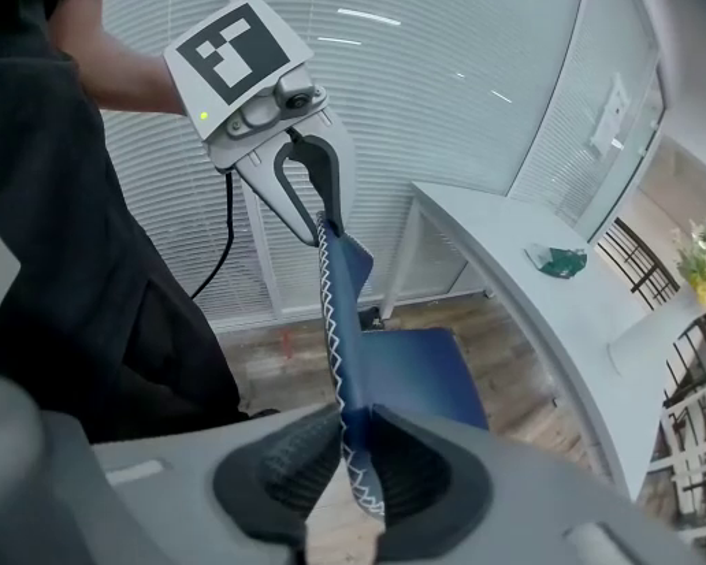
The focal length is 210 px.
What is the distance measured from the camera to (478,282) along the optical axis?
138.6cm

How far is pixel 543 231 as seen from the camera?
0.625m

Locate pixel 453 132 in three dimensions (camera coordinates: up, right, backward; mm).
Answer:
(538, 346, -607)

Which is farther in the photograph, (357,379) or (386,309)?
(386,309)

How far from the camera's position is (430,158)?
0.671m

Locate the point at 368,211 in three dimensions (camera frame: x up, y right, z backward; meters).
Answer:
(0.276, 0.060, -0.786)

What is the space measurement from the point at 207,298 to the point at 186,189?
0.531m

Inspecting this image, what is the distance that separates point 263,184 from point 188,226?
27.55 inches

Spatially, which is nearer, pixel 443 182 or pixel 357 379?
pixel 357 379

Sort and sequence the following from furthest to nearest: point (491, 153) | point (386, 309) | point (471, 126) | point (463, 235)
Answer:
point (386, 309)
point (491, 153)
point (471, 126)
point (463, 235)

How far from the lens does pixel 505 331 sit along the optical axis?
1.248 m

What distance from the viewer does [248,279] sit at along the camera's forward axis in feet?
2.856

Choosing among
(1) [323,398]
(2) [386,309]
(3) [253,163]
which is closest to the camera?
(3) [253,163]

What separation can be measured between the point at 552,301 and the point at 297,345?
107.0 centimetres

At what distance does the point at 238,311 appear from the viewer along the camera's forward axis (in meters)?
0.997

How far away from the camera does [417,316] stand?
1.267 m

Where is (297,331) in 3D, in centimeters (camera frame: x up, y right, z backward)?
(-27.4, -31.4, -112.2)

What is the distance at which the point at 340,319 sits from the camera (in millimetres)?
134

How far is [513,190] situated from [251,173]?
1163 mm

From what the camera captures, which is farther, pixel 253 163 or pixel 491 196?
pixel 491 196

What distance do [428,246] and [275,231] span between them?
2.340ft

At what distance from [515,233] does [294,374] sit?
1082 millimetres

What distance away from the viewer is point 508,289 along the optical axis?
1.277 feet
